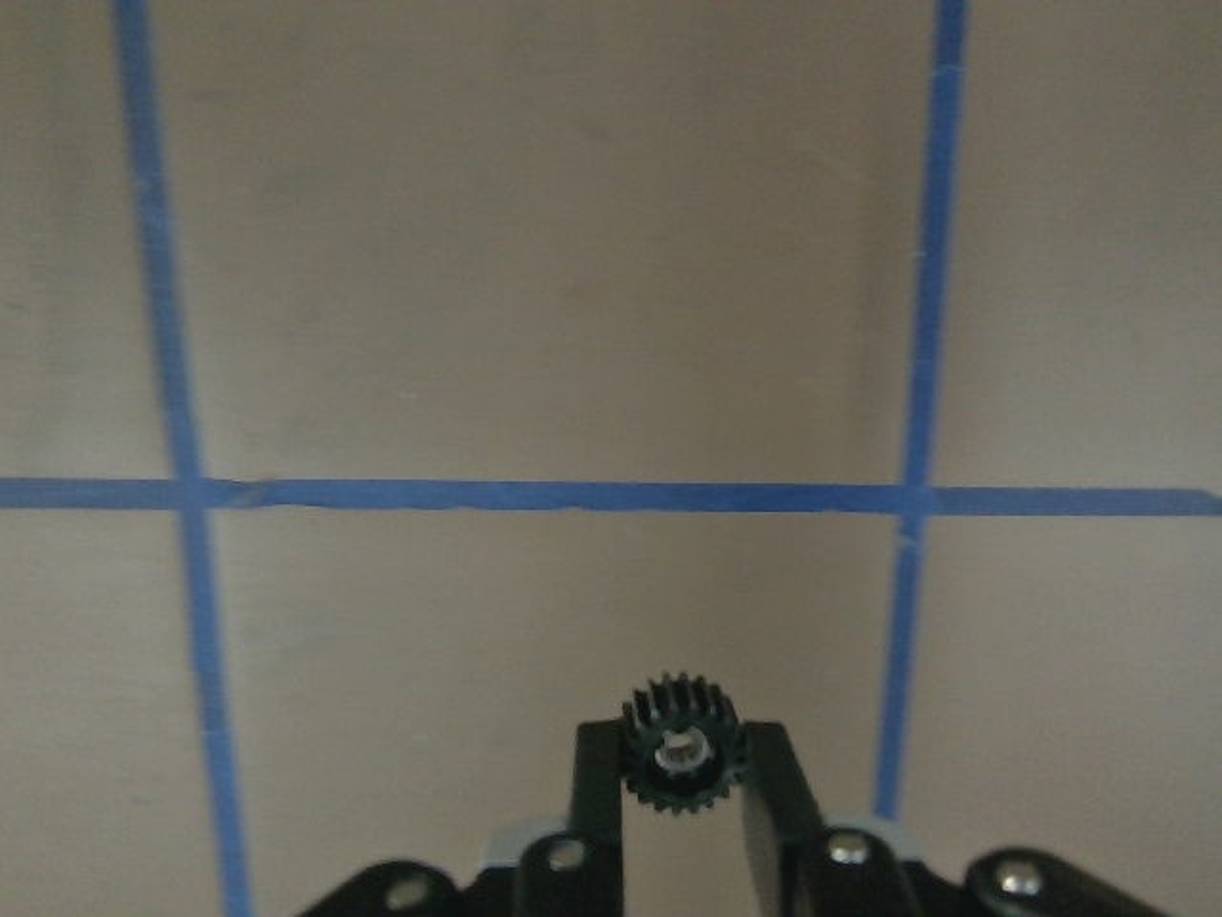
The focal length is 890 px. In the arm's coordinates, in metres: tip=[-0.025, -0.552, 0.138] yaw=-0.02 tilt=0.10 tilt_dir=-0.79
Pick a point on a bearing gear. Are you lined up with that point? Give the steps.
Bearing gear: at (684, 749)
Where the gripper would land: (680, 778)
Error right in the image ≈ 0.000 m
Error up in the image ≈ 0.009 m
Image right, in the arm's axes = (cos(yaw), sin(yaw)) = (cos(-0.02), sin(-0.02)) = (1.000, -0.020)
Image up, in the arm's axes = (-sin(yaw), cos(yaw)) = (0.020, 1.000)
Move = error right × image right + error up × image up = 0.000 × (1.000, -0.020) + 0.009 × (0.020, 1.000) = (0.000, 0.009) m
New position = tip + move = (-0.025, -0.552) + (0.000, 0.009) = (-0.025, -0.543) m
Distance to move = √(0.000² + 0.009²) = 0.009 m
Lined up (within 0.02 m)? 0.009 < 0.02, so yes
